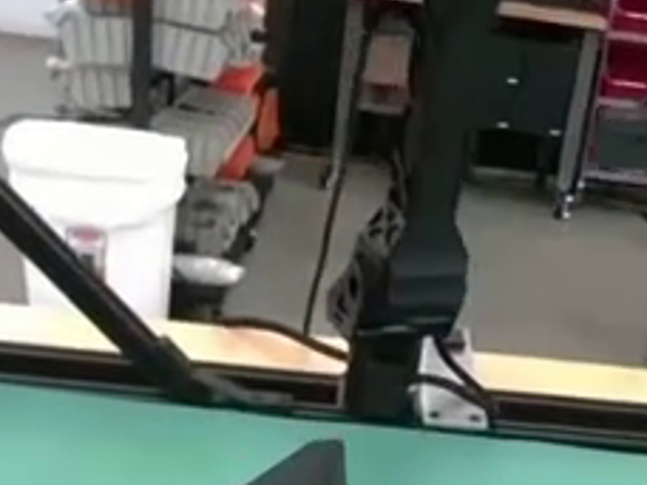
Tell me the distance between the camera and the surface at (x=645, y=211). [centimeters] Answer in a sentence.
Looking through the camera, the surface at (x=645, y=211) is about 459 centimetres away.

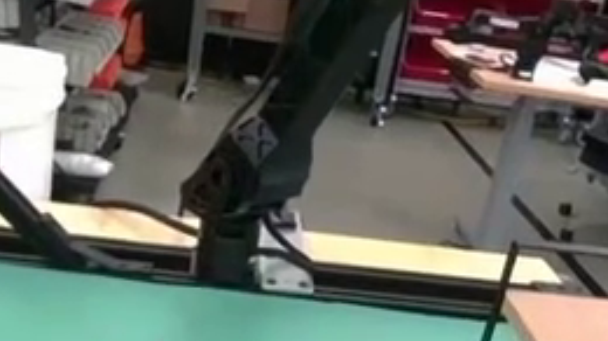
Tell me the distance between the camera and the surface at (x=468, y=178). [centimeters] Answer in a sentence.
Looking through the camera, the surface at (x=468, y=178) is about 387 centimetres away.

